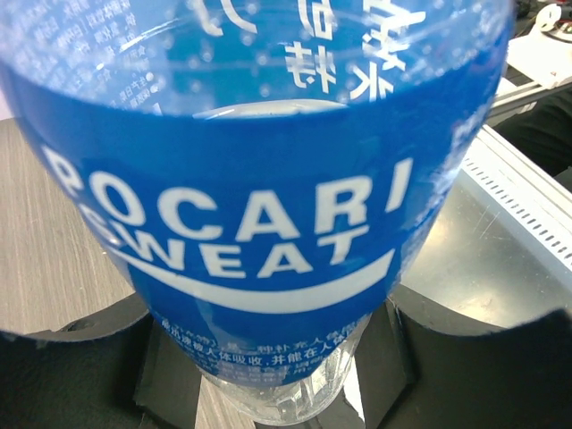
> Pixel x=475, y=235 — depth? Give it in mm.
514mm
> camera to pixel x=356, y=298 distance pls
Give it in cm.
6.7cm
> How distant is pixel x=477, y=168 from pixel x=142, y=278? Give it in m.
0.648m
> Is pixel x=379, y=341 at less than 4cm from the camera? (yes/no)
no
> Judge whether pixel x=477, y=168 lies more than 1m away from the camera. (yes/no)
no
